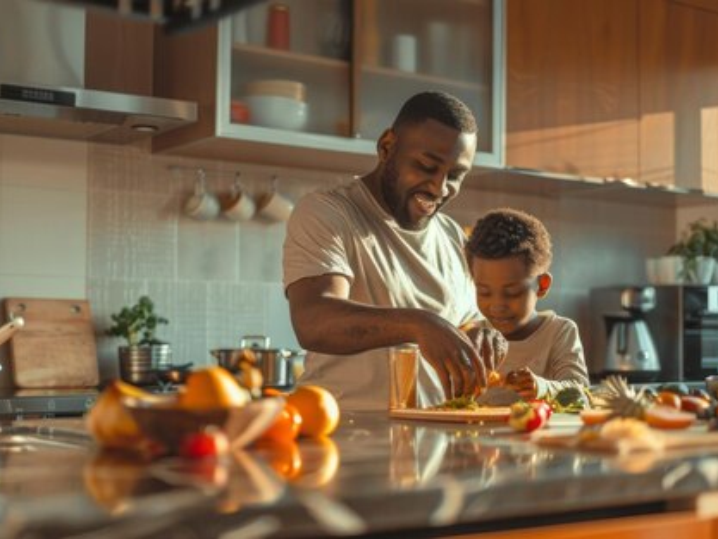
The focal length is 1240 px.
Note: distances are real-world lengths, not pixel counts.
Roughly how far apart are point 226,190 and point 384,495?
3047mm

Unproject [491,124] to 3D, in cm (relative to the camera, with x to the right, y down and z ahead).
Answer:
(45, -49, 417)

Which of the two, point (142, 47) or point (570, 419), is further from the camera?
point (142, 47)

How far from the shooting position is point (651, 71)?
4710 millimetres

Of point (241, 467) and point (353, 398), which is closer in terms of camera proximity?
point (241, 467)

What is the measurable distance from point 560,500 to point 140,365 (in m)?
2.63

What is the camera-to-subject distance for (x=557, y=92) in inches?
173

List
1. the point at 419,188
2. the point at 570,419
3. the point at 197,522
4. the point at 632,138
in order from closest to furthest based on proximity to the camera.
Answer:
the point at 197,522 → the point at 570,419 → the point at 419,188 → the point at 632,138

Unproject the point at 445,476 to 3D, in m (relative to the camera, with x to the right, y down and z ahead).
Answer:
(0.08, 0.19, 1.14)

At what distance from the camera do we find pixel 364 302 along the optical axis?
236cm

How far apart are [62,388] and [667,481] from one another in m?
2.63

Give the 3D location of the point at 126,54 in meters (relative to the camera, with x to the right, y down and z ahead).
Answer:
(-0.72, -0.66, 3.83)

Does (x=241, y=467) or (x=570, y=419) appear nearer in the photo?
(x=241, y=467)

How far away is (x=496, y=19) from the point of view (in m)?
4.23

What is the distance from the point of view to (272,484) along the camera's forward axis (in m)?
1.06

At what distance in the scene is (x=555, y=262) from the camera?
4.80 m

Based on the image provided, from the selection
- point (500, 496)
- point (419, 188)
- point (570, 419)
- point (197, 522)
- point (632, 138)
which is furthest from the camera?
point (632, 138)

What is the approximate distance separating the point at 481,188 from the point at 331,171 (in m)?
0.68

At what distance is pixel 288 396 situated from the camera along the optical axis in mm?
1541

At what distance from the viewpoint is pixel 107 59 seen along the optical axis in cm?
379

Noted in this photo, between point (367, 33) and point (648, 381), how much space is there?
1.66 metres

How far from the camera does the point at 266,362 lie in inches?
145

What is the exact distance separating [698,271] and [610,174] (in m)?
0.55
